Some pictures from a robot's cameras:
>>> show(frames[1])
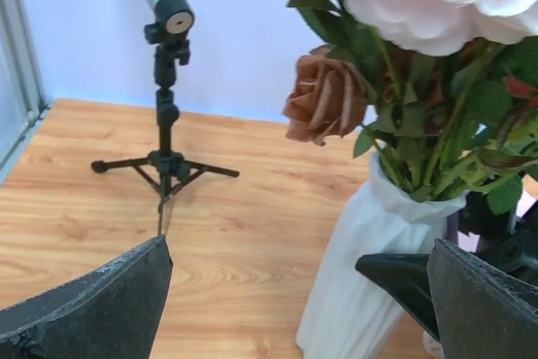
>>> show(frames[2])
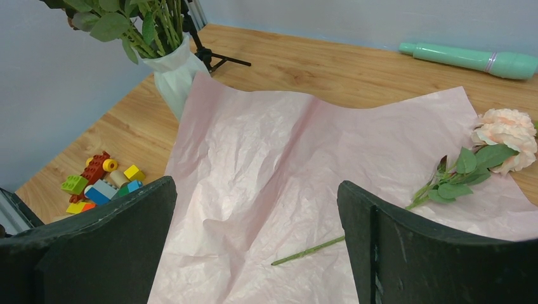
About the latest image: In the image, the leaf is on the left.
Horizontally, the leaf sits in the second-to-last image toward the right.
